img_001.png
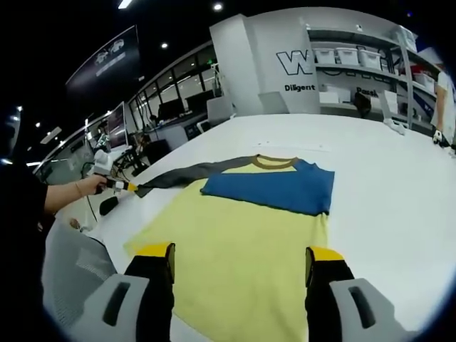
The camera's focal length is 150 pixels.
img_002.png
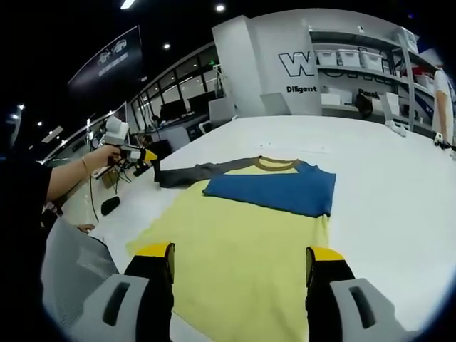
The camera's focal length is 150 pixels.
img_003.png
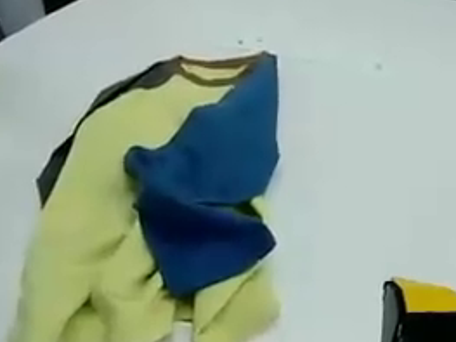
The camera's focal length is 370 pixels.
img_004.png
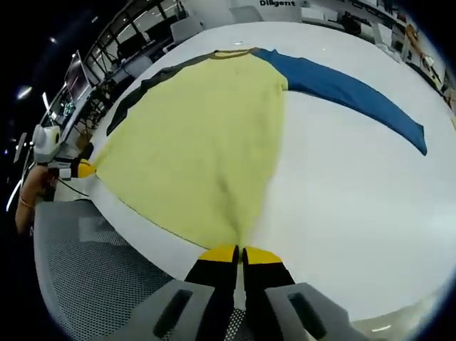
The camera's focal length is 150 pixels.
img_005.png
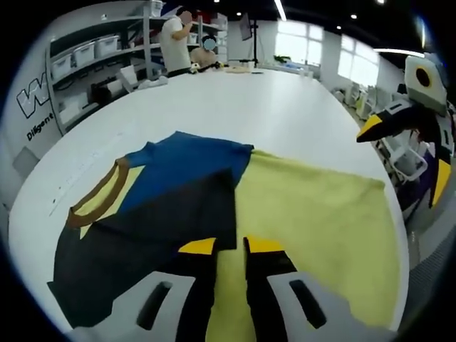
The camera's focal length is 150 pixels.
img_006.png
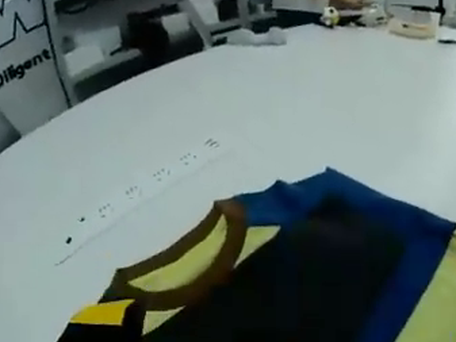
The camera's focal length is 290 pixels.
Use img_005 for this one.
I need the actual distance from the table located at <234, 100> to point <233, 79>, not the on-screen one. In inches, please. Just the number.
17.6
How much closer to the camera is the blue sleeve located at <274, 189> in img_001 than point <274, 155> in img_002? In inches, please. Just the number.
6.2
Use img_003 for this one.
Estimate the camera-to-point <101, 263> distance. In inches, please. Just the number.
10.7
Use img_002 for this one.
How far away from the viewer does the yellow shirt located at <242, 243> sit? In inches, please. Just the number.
9.0
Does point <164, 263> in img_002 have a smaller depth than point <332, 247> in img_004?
Yes.
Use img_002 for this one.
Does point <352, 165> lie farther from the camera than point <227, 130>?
No.
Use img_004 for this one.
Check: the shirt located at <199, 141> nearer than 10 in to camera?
Yes.
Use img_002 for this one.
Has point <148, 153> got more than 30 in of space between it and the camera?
No.
